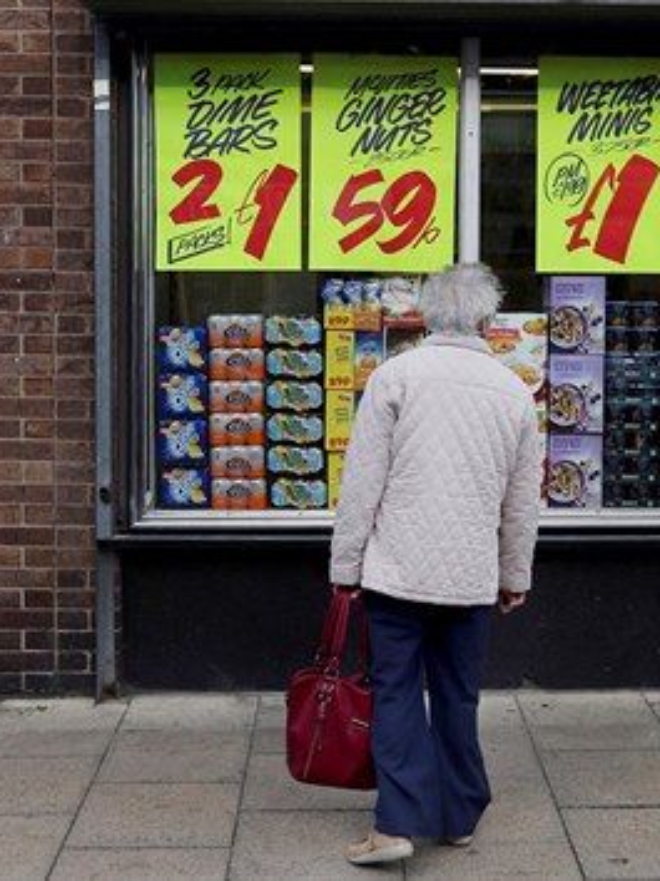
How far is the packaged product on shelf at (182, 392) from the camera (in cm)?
719.5
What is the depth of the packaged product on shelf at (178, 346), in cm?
717.6
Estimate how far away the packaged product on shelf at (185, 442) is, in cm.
719.5
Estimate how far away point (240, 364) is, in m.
7.219
